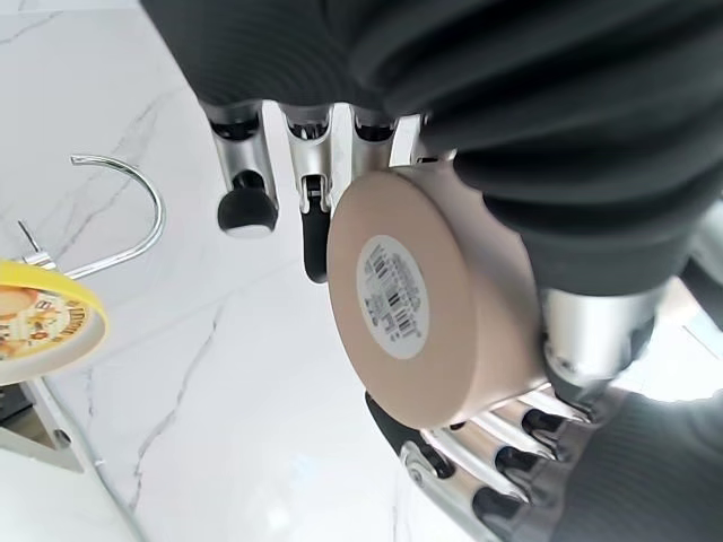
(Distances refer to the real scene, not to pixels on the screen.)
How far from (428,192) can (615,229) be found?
0.060 metres

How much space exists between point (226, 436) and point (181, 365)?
5.97 inches

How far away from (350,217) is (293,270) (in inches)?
27.84

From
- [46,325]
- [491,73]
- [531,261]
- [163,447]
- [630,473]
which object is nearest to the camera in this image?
[491,73]

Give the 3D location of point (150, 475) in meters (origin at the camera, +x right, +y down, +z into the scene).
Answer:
(-0.335, 0.286, 0.553)

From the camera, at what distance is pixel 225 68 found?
72mm

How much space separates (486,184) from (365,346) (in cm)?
9.2

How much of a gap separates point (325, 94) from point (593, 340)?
82 mm

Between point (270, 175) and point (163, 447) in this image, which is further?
point (163, 447)

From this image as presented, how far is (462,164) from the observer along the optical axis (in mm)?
73

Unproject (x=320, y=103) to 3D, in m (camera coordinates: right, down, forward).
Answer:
(-0.011, -0.043, 0.080)

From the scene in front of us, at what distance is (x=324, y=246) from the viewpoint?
150 mm

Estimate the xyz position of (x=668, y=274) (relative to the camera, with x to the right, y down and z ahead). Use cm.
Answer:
(5.9, -0.3, 7.0)

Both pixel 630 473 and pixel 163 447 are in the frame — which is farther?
pixel 163 447

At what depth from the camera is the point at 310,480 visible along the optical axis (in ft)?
2.038

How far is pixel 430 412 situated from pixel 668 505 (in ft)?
0.237

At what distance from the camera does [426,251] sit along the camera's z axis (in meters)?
0.113

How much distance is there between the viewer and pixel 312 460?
63.7 centimetres

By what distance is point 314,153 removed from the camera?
0.128 meters

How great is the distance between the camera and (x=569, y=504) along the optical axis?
12.1 centimetres

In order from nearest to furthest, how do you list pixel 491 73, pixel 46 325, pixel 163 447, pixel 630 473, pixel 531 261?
pixel 491 73 → pixel 531 261 → pixel 630 473 → pixel 46 325 → pixel 163 447

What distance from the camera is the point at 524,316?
105mm
